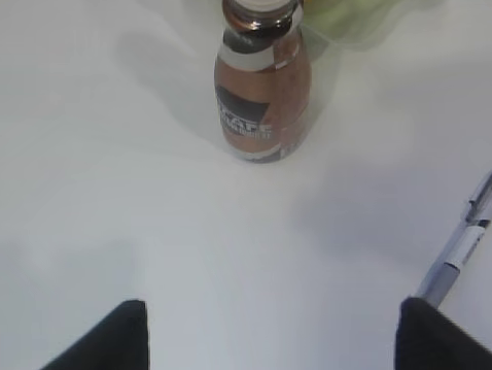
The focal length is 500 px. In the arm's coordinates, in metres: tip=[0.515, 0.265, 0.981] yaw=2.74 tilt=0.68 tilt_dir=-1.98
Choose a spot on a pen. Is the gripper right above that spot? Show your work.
Pen: pixel (469, 237)
Where the gripper would land: (263, 355)
Offset right in the picture ≈ 0.134 m
Offset up in the picture ≈ 0.074 m
Picture right, in the arm's axes = (cos(yaw), sin(yaw)) = (cos(2.74), sin(2.74)) = (-0.920, 0.391)
Picture up, in the arm's axes = (-sin(yaw), cos(yaw)) = (-0.391, -0.920)
Move = offset right · picture right + offset up · picture up = 0.134 · (-0.920, 0.391) + 0.074 · (-0.391, -0.920) = (-0.152, -0.016) m
Goal = tip + move = (0.515, 0.265) + (-0.152, -0.016) = (0.363, 0.249) m
Length of the move = √((-0.152)² + (-0.016)²) = 0.153 m
Lined up (within 0.02 m)? 0.153 ≥ 0.02, so no
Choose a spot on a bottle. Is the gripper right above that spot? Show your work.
Bottle: pixel (262, 85)
Where the gripper would land: (263, 355)
Offset right in the picture ≈ -0.002 m
Offset up in the picture ≈ 0.133 m
Picture right, in the arm's axes = (cos(yaw), sin(yaw)) = (cos(2.74), sin(2.74)) = (-0.920, 0.391)
Picture up, in the arm's axes = (-sin(yaw), cos(yaw)) = (-0.391, -0.920)
Move = offset right · picture right + offset up · picture up = -0.002 · (-0.920, 0.391) + 0.133 · (-0.391, -0.920) = (-0.050, -0.123) m
Goal = tip + move = (0.515, 0.265) + (-0.050, -0.123) = (0.465, 0.142) m
Length of the move = √((-0.050)² + (-0.123)²) = 0.133 m
Lined up (within 0.02 m)? 0.133 ≥ 0.02, so no
